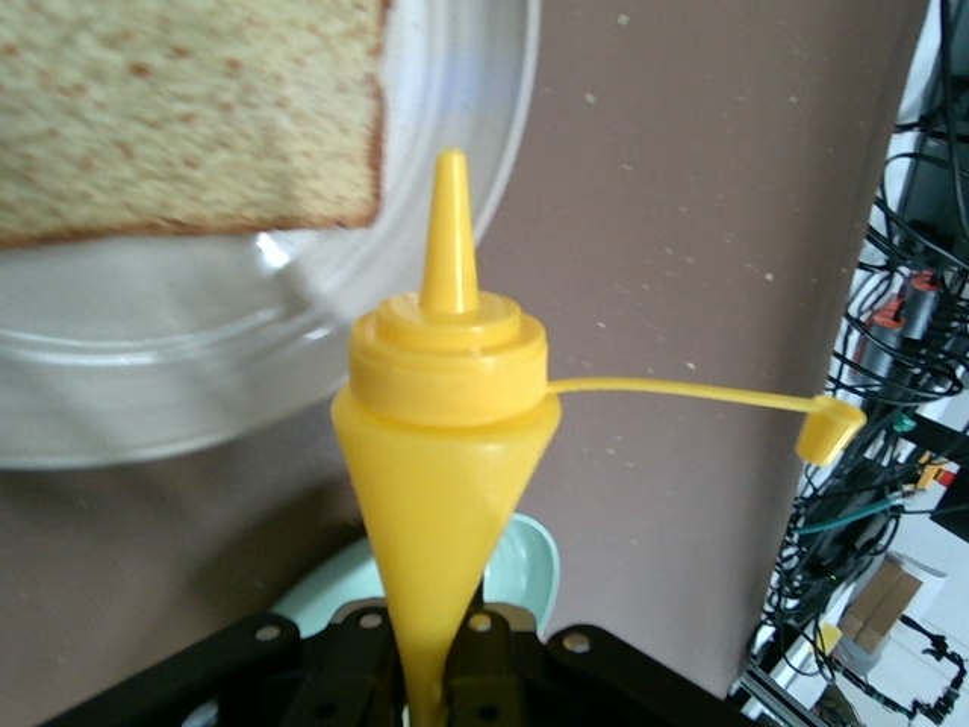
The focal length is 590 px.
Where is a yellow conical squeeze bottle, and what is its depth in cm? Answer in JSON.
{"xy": [445, 412], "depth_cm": 9.7}
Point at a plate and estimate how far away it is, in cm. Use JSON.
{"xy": [159, 347], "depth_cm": 15.7}
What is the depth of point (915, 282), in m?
0.579
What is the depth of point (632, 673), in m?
0.101
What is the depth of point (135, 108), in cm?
11.9
